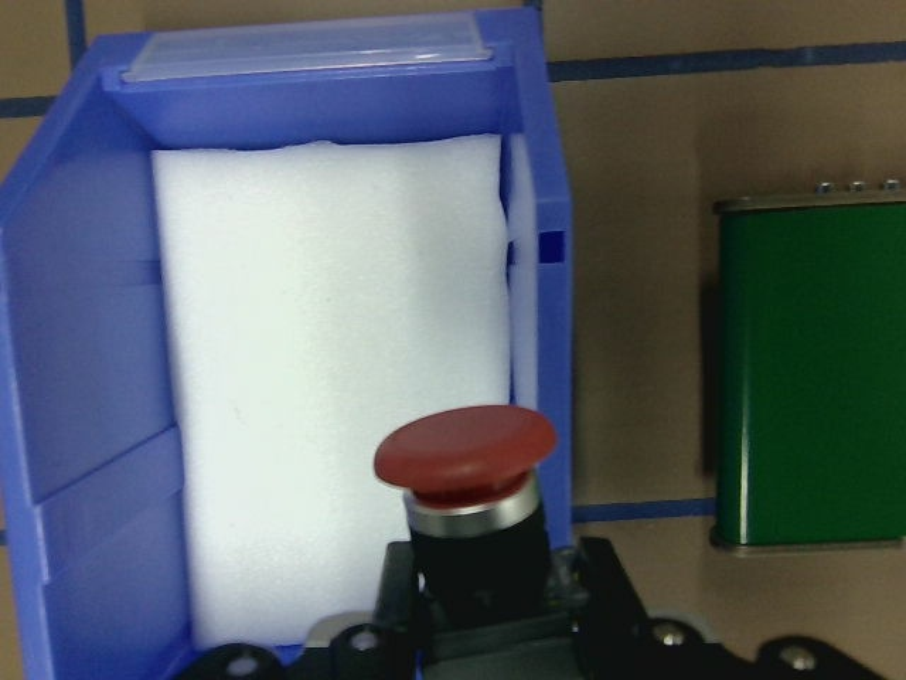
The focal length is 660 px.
**what is distance of the red button to the camera
I need it in cm. Just the number.**
13.8

**Sanity check: how long is the red button really? I need it in cm. Just the number.**
4.0

